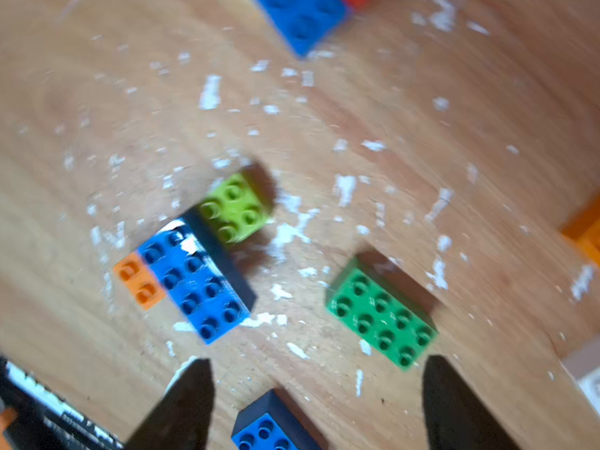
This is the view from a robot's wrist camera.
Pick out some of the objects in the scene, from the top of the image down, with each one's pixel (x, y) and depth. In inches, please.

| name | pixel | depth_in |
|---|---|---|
| green toy brick | [234, 210] | 8.0 |
| blue toy brick | [187, 259] | 7.2 |
| orange toy brick | [141, 282] | 8.4 |
| green toy brick | [364, 302] | 8.3 |

